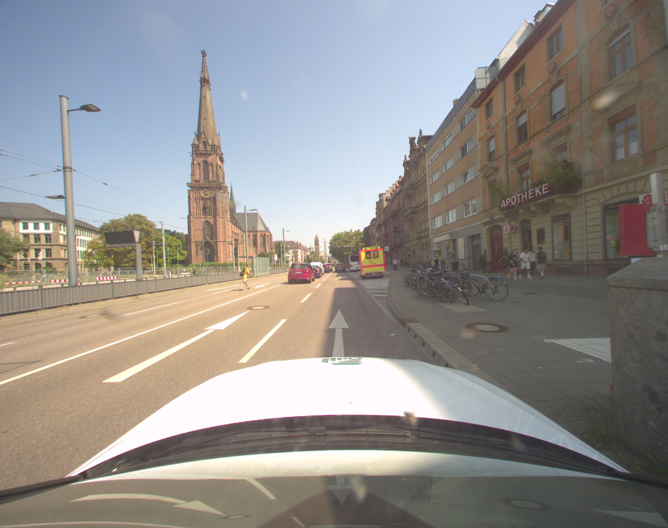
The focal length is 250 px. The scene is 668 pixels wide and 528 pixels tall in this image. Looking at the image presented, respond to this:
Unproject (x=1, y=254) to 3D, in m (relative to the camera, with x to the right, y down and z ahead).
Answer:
(-82.55, -2.04, 61.20)

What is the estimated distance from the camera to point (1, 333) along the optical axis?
23.8 ft

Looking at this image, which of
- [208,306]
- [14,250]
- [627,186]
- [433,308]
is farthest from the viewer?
[14,250]

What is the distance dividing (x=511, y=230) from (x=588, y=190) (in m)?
5.70

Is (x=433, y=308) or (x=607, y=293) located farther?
(x=433, y=308)

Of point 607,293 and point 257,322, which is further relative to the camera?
point 257,322

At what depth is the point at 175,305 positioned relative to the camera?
10547 mm

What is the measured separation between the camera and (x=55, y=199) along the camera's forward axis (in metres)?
10.6

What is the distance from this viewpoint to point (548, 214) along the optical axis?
15.6 meters

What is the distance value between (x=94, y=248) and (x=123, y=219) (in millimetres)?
11090

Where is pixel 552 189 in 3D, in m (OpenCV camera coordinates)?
(12.07, -4.06, 14.12)

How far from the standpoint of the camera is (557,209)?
49.3 ft

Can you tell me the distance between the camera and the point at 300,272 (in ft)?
62.2

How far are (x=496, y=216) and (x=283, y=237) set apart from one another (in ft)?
127

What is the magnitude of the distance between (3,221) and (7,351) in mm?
116777

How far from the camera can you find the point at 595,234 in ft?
41.7

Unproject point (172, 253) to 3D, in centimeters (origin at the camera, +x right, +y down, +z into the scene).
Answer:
(-5204, -286, 7806)

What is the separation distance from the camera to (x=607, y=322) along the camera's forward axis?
1.89 metres

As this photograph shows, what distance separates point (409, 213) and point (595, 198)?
1158 inches

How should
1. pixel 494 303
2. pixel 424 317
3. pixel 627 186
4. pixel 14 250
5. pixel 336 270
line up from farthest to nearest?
pixel 14 250
pixel 336 270
pixel 627 186
pixel 494 303
pixel 424 317

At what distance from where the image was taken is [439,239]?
3311 centimetres

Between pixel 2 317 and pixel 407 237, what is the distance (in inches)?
1869

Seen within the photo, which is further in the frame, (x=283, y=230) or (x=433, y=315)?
(x=283, y=230)
